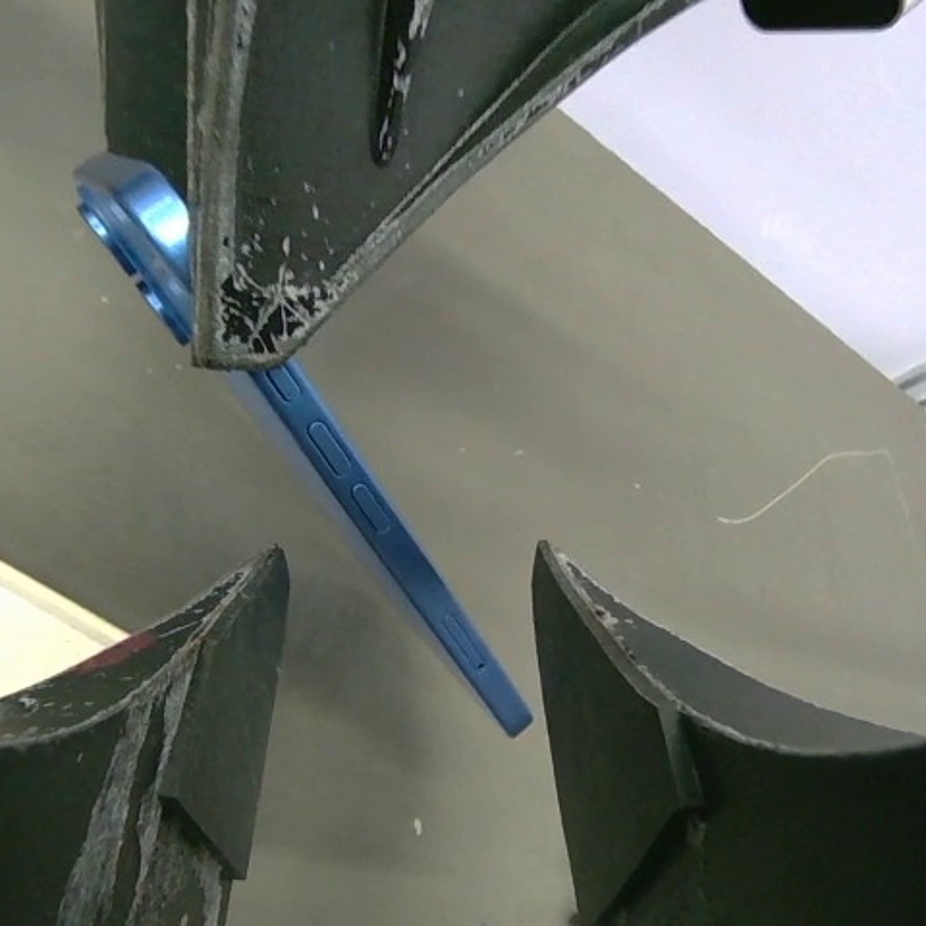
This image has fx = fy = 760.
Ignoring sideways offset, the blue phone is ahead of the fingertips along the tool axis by 1.6 centimeters.
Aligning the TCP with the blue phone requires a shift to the left.
